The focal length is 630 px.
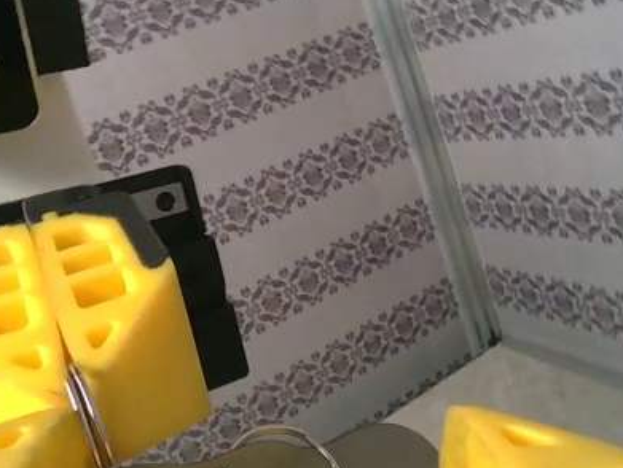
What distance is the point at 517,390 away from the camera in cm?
84.8

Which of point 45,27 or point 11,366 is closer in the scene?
point 11,366

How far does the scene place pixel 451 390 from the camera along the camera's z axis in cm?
89.3

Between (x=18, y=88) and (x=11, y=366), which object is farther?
(x=18, y=88)

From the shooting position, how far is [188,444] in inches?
32.43

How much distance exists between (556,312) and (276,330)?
0.38 metres

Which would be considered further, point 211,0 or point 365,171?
point 365,171

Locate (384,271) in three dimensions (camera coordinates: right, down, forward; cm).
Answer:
(10.6, 5.4, 93.8)

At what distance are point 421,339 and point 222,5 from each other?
1.868 ft

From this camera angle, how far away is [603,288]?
80.0cm

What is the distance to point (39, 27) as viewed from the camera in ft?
0.50

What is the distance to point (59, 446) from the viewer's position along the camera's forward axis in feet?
0.27

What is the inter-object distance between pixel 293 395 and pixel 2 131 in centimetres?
77.6

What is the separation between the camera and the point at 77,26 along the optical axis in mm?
160

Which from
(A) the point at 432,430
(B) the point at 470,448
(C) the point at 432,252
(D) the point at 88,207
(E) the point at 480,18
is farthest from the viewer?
(C) the point at 432,252

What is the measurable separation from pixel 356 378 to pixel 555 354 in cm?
27.6

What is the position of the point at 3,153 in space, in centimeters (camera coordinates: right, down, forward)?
(-8.5, -2.2, 16.6)

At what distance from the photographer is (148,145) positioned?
2.475 ft

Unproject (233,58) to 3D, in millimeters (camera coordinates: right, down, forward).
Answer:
(-101, -227, 793)

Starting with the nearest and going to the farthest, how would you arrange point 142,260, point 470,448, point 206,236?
1. point 470,448
2. point 142,260
3. point 206,236

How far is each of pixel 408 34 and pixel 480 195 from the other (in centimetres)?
24.9

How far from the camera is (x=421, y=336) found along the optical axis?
0.98 meters

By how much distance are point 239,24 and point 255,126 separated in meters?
0.13
